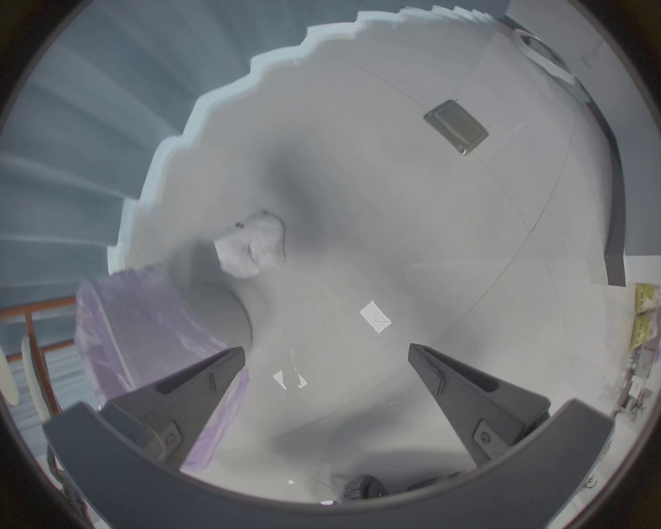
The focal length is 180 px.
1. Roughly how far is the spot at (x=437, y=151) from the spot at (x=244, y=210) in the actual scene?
15.2 in.
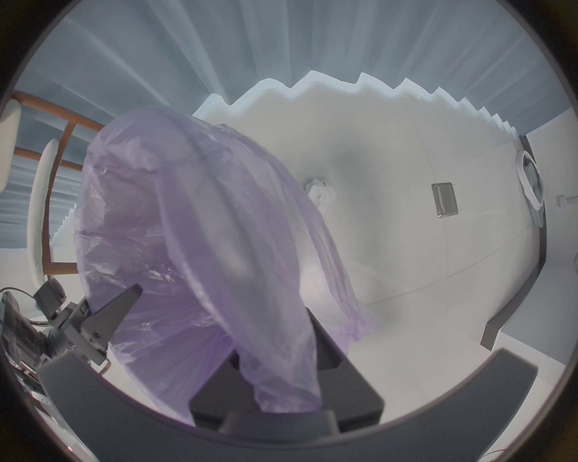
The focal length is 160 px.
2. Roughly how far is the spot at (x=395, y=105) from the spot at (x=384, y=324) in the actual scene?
30.7 in.
